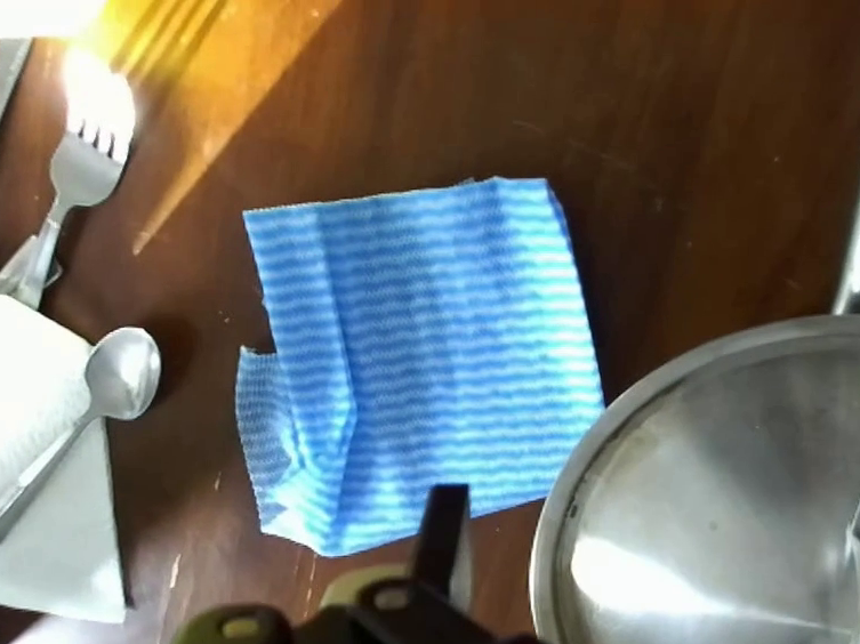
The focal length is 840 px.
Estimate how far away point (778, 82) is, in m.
0.303
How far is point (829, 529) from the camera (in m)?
0.255
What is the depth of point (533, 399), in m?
0.343
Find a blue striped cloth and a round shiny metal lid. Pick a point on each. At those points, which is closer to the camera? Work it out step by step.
Blue striped cloth: at (427, 365), depth ≈ 34.9 cm
Round shiny metal lid: at (741, 480), depth ≈ 26.1 cm
Depths: 26.1 < 34.9
Closer to the camera: round shiny metal lid
